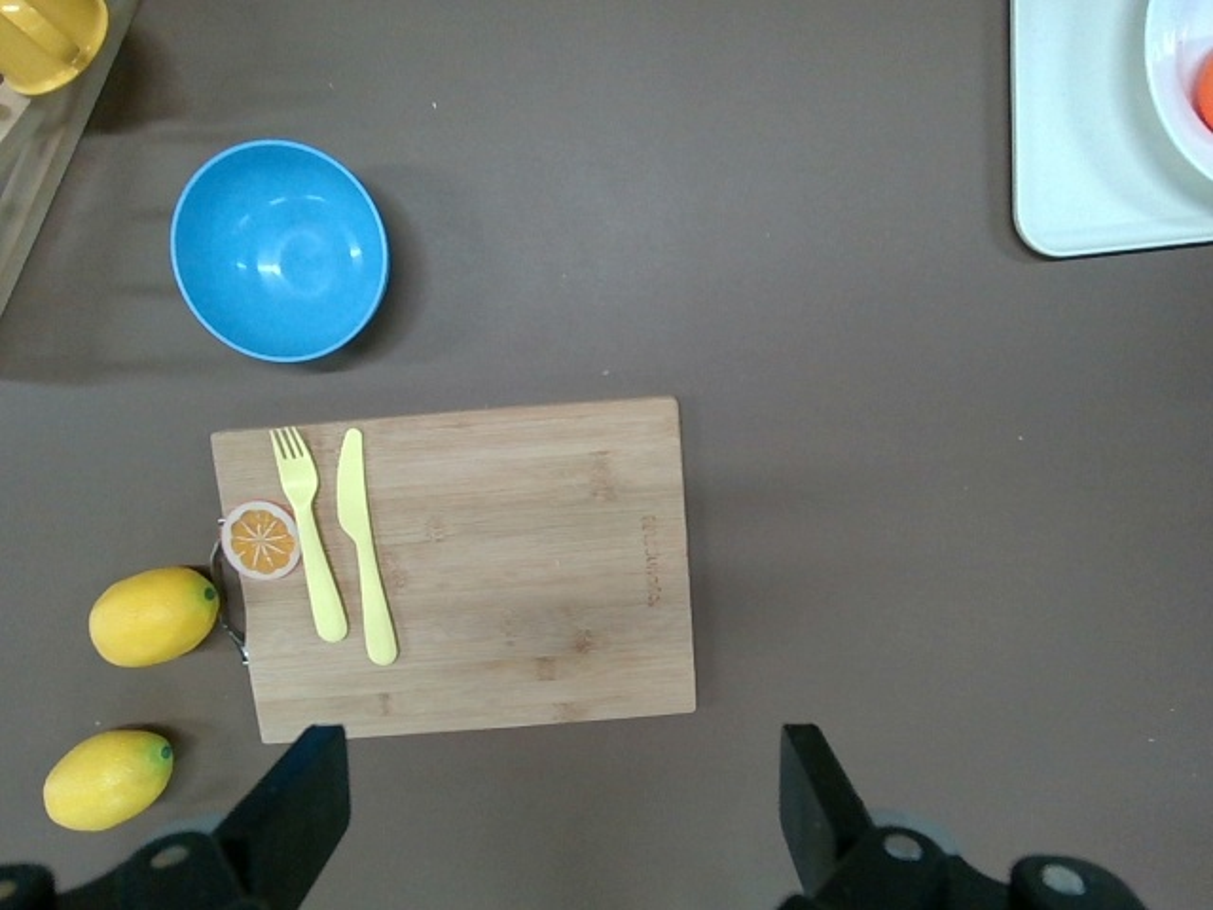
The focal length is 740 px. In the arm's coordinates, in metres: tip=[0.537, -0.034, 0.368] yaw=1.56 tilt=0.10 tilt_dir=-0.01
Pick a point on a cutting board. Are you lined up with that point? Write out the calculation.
Cutting board: pixel (527, 526)
Spot straight below the gripper: (597, 455)
Offset right in the picture ≈ -0.050 m
Offset up in the picture ≈ -0.050 m
Picture right, in the arm's axes = (cos(yaw), sin(yaw)) = (cos(1.56), sin(1.56)) = (0.011, 1.000)
Picture up, in the arm's axes = (-sin(yaw), cos(yaw)) = (-1.000, 0.011)
Move = offset right × picture right + offset up × picture up = -0.050 × (0.011, 1.000) + (-0.050) × (-1.000, 0.011) = (0.049, -0.051) m
Target = tip + move = (0.537, -0.034) + (0.049, -0.051) = (0.586, -0.085) m
Distance to move = √(0.049² + (-0.051)²) = 0.071 m
Lined up (within 0.02 m)? 0.071 ≥ 0.02, so no
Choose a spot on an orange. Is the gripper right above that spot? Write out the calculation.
Orange: pixel (258, 539)
Spot straight below the gripper: (597, 455)
Offset right in the picture ≈ -0.243 m
Offset up in the picture ≈ -0.054 m
Picture right, in the arm's axes = (cos(yaw), sin(yaw)) = (cos(1.56), sin(1.56)) = (0.011, 1.000)
Picture up, in the arm's axes = (-sin(yaw), cos(yaw)) = (-1.000, 0.011)
Move = offset right × picture right + offset up × picture up = -0.243 × (0.011, 1.000) + (-0.054) × (-1.000, 0.011) = (0.051, -0.244) m
Target = tip + move = (0.537, -0.034) + (0.051, -0.244) = (0.588, -0.278) m
Distance to move = √(0.051² + (-0.244)²) = 0.249 m
Lined up (within 0.02 m)? 0.249 ≥ 0.02, so no
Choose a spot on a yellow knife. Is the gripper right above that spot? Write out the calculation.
Yellow knife: pixel (351, 473)
Spot straight below the gripper: (597, 455)
Offset right in the picture ≈ -0.174 m
Offset up in the picture ≈ -0.008 m
Picture right, in the arm's axes = (cos(yaw), sin(yaw)) = (cos(1.56), sin(1.56)) = (0.011, 1.000)
Picture up, in the arm's axes = (-sin(yaw), cos(yaw)) = (-1.000, 0.011)
Move = offset right × picture right + offset up × picture up = -0.174 × (0.011, 1.000) + (-0.008) × (-1.000, 0.011) = (0.006, -0.174) m
Target = tip + move = (0.537, -0.034) + (0.006, -0.174) = (0.543, -0.208) m
Distance to move = √(0.006² + (-0.174)²) = 0.174 m
Lined up (within 0.02 m)? 0.174 ≥ 0.02, so no
